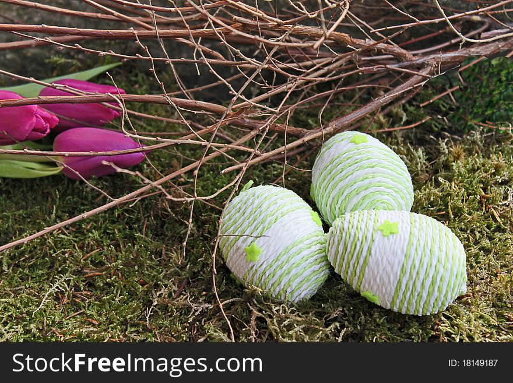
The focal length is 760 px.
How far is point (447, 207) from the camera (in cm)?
40.0
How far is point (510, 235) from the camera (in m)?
0.39
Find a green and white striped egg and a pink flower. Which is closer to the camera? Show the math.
Green and white striped egg: pixel (399, 259), depth ≈ 33.1 cm
Pink flower: pixel (95, 145), depth ≈ 40.8 cm
Comparison: 33.1 < 40.8
Closer: green and white striped egg
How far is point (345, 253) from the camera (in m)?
0.34
